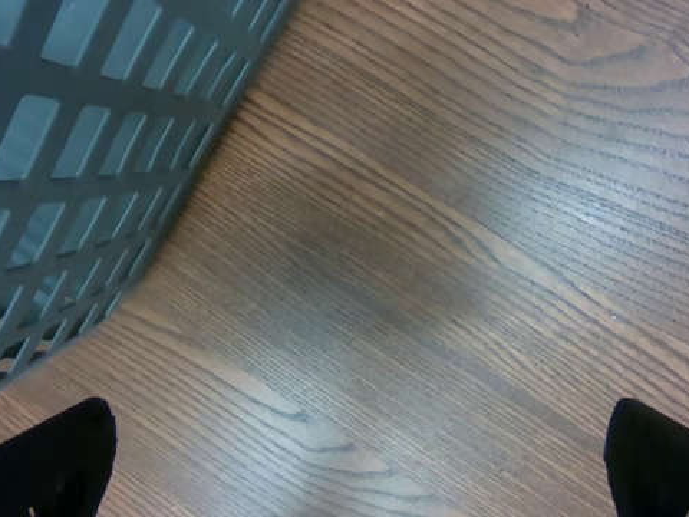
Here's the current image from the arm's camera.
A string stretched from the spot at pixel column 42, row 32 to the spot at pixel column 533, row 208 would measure 23.4 cm.
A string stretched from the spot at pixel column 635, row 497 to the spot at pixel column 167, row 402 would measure 30.9 cm.
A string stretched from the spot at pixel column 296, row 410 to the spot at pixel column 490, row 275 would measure 15.3 cm.
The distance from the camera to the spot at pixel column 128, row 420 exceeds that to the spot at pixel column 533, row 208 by 7.5 cm.
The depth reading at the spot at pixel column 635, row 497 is 8.0 cm.
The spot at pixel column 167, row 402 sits 32.7 cm from the camera.
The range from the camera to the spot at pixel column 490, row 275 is 27.1 cm.
